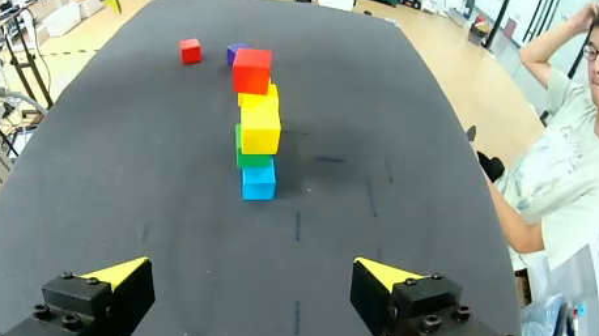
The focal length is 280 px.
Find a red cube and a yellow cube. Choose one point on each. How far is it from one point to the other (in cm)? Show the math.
Red cube: pixel (251, 64), depth ≈ 21.6 cm
Yellow cube: pixel (260, 119), depth ≈ 21.8 cm
Difference across the image ≈ 4.7 cm
Depth difference = 21.8 - 21.6 = 0.2 cm
Straight-line distance = sqrt(difference across the image^2 + depth difference^2) = sqrt(4.7^2 + 0.2^2) = 4.7 cm
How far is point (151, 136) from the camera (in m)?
0.316
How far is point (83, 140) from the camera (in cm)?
30.6
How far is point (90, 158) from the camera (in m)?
0.290
